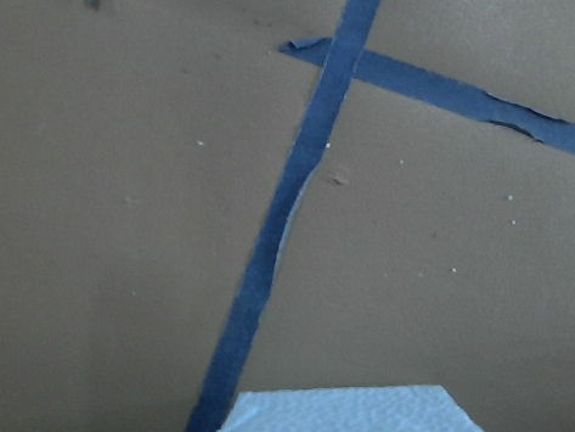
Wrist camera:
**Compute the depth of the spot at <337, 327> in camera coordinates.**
171 millimetres

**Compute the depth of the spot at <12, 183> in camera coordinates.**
180 millimetres

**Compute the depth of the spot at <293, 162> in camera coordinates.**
174 millimetres

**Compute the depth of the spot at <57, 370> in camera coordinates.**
176 millimetres

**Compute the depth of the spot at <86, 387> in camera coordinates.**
175 millimetres

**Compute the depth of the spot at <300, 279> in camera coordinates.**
172 millimetres

